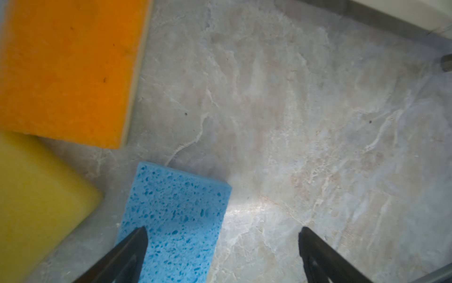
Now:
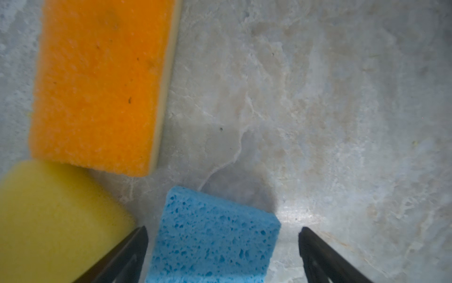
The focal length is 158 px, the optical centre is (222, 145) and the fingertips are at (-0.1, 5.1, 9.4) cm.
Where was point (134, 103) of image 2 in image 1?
[109, 83]
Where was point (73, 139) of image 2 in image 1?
[40, 110]
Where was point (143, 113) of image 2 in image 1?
[118, 92]
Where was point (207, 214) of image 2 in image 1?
[174, 181]
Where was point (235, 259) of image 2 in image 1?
[197, 217]
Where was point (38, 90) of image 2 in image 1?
[1, 60]
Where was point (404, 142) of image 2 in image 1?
[312, 131]
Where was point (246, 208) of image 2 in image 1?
[206, 178]
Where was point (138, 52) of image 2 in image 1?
[114, 39]
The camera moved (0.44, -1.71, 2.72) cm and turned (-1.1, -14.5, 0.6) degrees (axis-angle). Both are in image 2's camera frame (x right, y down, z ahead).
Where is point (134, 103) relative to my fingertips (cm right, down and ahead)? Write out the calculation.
Same point in image 1: (109, 83)
Lens distortion: small
Without the rotation = (109, 83) rotated by (1.1, 14.5, -0.6) degrees = (160, 89)
Shift in x = 160 - 134 = 26 px
Pixels from centre = 160 - 222 = -62 px
Depth = (focal length * move right - pixels from centre * move ahead) / shift = (158 * 0.44 - (-62) * 2.72) / 26 = (69.52 - (-168.64)) / 26 = 238.16 / 26 = 9.2 cm
Right of the camera = (x - centre x) * depth / focal length = (134 - 222) * 9.2 / 158 = -5.1 cm
Down from the camera = (y - centre y) * depth / focal length = (103 - 145) * 9.2 / 158 = -2.4 cm
From the fingertips = (right, down, depth) - fingertips = (-5.1, -2.4, 9.2) - (-0.1, 5.1, 9.4) = (-5.0, -7.5, -0.2) cm
Between the fingers? no
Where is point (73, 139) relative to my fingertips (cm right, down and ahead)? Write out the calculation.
Same point in image 1: (40, 110)
Lens distortion: small
Without the rotation = (40, 110) rotated by (1.1, 14.5, -0.6) degrees = (113, 116)
Shift in x = 113 - 73 = 40 px
Pixels from centre = 113 - 222 = -109 px
Depth = (focal length * move right - pixels from centre * move ahead) / shift = (158 * 0.44 - (-109) * 2.72) / 40 = (69.52 - (-296.48)) / 40 = 366 / 40 = 9.2 cm
Right of the camera = (x - centre x) * depth / focal length = (73 - 222) * 9.2 / 158 = -8.7 cm
Down from the camera = (y - centre y) * depth / focal length = (139 - 145) * 9.2 / 158 = -0.3 cm
From the fingertips = (right, down, depth) - fingertips = (-8.7, -0.3, 9.2) - (-0.1, 5.1, 9.4) = (-8.6, -5.4, -0.2) cm
Between the fingers? no
